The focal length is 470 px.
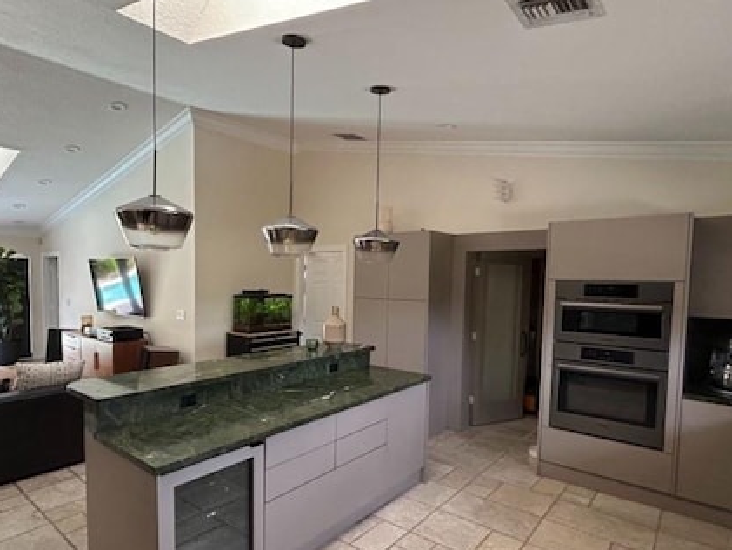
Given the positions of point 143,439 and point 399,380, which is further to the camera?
point 399,380

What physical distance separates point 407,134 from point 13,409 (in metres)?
4.23

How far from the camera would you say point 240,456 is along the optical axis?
213 centimetres

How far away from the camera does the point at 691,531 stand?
3391 millimetres

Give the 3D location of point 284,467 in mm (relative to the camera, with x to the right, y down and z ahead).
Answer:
(-448, 1025, 2398)

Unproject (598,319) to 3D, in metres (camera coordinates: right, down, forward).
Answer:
(1.73, 0.36, 3.92)

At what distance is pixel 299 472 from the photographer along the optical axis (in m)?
2.51

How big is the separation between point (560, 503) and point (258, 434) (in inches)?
101

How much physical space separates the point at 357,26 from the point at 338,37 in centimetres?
19

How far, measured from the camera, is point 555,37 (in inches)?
100.0

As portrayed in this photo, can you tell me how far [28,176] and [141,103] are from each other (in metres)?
2.54

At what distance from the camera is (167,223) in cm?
210

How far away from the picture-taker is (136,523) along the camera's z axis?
186cm

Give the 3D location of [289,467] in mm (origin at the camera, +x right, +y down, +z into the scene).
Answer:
(-426, 1038, 2432)

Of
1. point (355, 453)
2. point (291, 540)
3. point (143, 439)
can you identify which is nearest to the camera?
point (143, 439)

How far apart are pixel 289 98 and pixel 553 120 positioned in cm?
205

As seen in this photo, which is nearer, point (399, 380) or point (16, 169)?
point (399, 380)

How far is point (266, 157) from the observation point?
18.7 ft

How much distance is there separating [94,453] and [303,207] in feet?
14.2

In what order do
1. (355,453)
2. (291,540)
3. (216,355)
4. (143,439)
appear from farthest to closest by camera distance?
(216,355) > (355,453) > (291,540) > (143,439)

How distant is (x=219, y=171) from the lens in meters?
5.12

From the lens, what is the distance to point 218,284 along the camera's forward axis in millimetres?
5151

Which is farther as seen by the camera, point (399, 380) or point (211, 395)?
point (399, 380)
